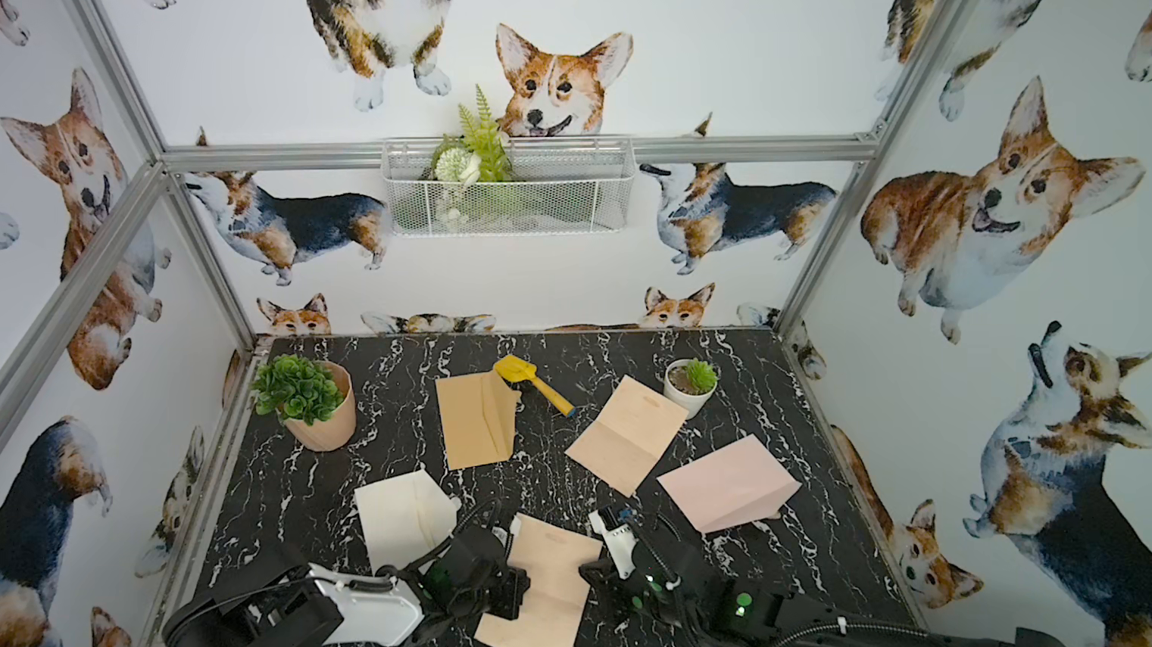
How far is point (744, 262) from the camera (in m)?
1.146
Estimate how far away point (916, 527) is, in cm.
91.6
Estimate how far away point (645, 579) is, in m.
0.634
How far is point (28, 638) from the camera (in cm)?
66.4
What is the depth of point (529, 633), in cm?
84.4
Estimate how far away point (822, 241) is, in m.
1.098
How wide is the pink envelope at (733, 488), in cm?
14.6
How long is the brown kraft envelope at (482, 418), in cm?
20.9
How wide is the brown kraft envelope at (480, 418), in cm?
14.9
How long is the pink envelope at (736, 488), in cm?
21.3
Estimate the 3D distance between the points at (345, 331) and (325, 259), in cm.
19.8
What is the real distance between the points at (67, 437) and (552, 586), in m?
0.706
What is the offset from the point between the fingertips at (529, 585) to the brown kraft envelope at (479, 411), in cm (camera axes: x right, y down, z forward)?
-8.4, -26.1, 22.2
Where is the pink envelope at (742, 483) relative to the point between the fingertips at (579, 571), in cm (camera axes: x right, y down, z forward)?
32.0, -9.4, 19.5
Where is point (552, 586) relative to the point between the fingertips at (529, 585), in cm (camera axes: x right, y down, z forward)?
3.7, 0.3, 0.6
